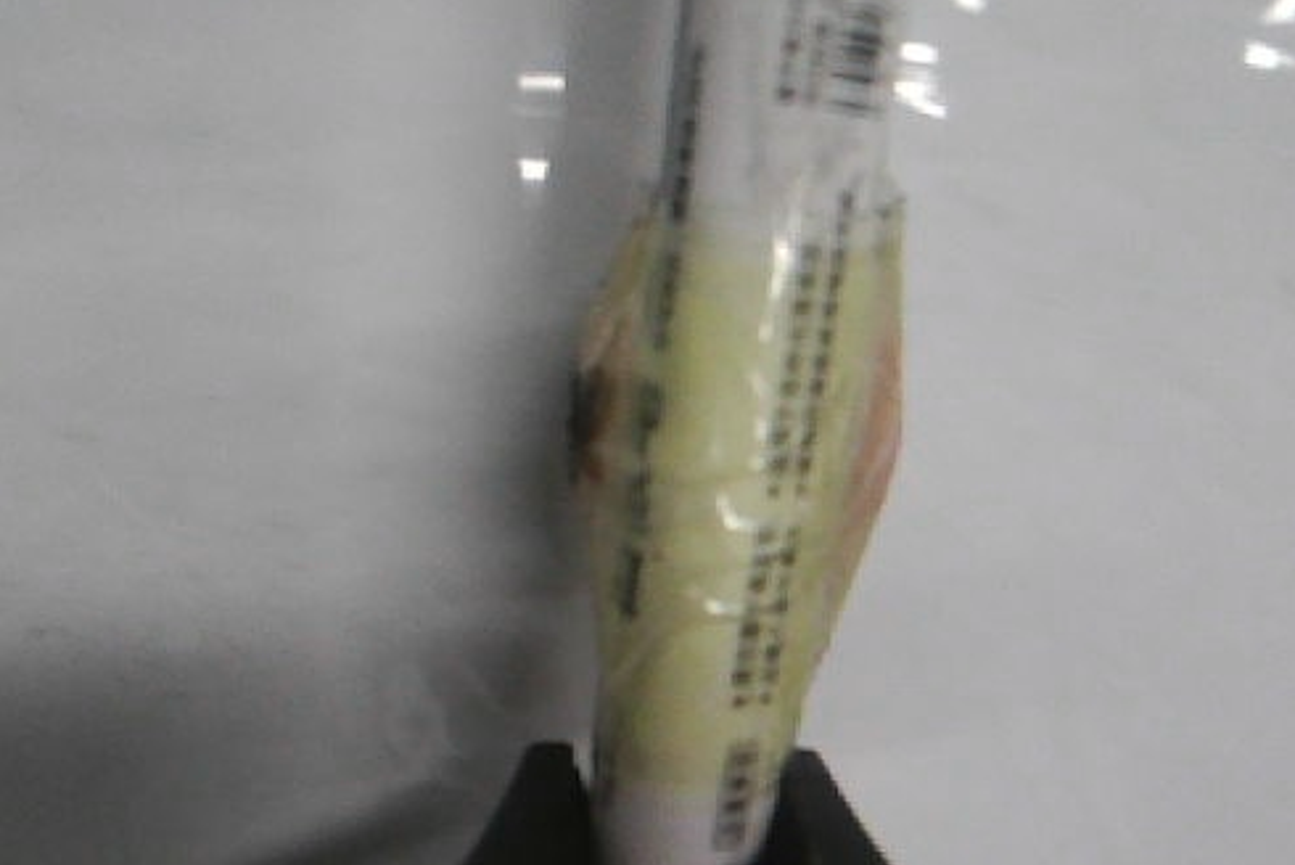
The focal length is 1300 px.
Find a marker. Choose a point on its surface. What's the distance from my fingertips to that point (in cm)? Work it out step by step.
Where the fingertips would meet: pixel (671, 844), depth ~ 11.6 cm
Marker: pixel (736, 395), depth ~ 8.9 cm
Forward = object depth - fingertip depth = 8.9 - 11.6 = -2.7 cm
Right of the fingertips ~ 0.5 cm
Down from the fingertips ~ -3.8 cm
Total distance = sqrt(forward**2 + right**2 + down**2) = sqrt((-2.7)**2 + 0.5**2 + (-3.8)**2) = 4.7 cm
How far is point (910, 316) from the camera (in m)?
0.132
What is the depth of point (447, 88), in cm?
11.7
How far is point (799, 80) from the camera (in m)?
0.083
